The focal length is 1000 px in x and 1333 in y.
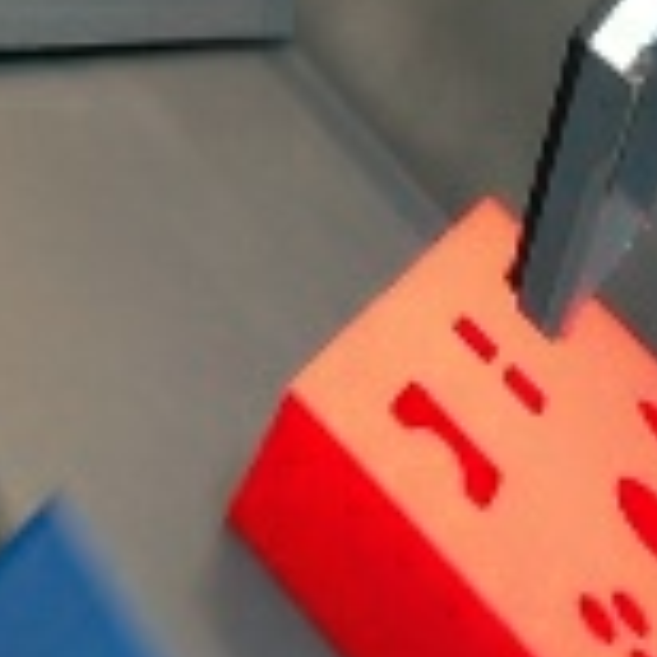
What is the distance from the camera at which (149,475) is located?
0.344 metres

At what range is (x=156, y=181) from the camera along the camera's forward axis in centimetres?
45.8

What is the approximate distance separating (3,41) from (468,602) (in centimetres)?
27.9

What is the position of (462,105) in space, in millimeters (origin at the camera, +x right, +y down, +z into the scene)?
(81, -102, 603)

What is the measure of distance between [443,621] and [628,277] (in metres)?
0.292

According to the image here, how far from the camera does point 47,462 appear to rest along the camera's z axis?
0.321 m

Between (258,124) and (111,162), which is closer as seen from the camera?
(111,162)

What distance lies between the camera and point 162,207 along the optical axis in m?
0.447

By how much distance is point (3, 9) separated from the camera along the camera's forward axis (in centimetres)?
44.1

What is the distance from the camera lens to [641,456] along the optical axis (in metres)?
0.434

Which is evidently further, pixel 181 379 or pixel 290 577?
pixel 181 379

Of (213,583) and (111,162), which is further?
(111,162)

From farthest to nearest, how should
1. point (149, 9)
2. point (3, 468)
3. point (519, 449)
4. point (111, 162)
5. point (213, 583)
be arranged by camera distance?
1. point (149, 9)
2. point (111, 162)
3. point (519, 449)
4. point (213, 583)
5. point (3, 468)

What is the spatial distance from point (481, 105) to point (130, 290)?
27.7 cm

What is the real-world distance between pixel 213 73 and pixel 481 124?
16.3cm

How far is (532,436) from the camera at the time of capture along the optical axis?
0.394m

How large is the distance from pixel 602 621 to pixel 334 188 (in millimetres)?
262

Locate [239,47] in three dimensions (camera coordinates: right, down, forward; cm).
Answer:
(-5.5, -12.9, 59.9)

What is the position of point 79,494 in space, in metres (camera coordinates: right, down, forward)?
(-0.080, 0.040, 0.321)

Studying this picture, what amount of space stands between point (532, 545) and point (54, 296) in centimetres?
18.5

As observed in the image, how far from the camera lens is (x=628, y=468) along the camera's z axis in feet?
1.384

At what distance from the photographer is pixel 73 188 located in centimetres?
41.9

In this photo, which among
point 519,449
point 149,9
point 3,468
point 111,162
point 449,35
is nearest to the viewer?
point 3,468
